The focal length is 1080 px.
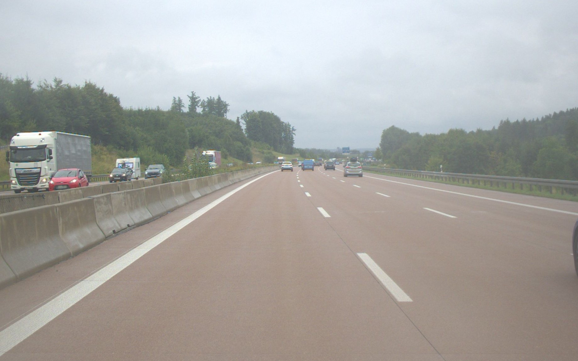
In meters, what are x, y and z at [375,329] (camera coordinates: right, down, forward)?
(0.78, 1.35, 9.80)

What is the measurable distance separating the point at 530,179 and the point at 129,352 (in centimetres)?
4770

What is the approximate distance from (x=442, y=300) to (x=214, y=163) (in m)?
46.4

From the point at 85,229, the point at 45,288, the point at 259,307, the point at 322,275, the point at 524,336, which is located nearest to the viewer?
the point at 524,336

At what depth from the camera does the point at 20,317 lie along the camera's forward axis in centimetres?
1031

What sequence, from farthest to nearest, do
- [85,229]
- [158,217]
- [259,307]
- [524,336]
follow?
[158,217] → [85,229] → [259,307] → [524,336]

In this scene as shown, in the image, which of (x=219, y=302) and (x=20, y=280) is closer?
(x=219, y=302)

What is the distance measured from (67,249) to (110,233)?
395 centimetres

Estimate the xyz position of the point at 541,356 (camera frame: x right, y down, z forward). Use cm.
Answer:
(198, 138, 849)

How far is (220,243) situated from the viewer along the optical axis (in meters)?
19.3

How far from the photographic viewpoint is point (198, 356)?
8.35 meters

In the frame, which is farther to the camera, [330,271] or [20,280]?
[330,271]

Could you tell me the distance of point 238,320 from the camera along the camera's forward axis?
10.1 metres

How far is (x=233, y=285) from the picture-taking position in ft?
42.4

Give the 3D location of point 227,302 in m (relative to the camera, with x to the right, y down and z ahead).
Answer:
(-0.65, 1.29, 11.43)

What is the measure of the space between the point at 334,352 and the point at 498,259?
8.44 m

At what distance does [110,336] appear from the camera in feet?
30.5

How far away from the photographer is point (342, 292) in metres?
12.4

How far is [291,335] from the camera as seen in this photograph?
9.36 meters

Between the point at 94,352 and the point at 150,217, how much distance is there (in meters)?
17.5

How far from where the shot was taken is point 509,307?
11.2 m

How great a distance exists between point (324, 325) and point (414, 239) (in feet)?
35.9
